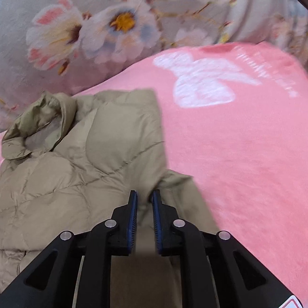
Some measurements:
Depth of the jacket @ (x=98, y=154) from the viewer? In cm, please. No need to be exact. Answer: about 14 cm
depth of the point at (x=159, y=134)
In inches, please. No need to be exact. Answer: about 6 in
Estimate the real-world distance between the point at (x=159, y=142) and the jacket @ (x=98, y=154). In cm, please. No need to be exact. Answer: about 6 cm
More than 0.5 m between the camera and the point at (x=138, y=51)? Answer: nope
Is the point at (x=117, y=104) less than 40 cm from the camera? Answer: yep
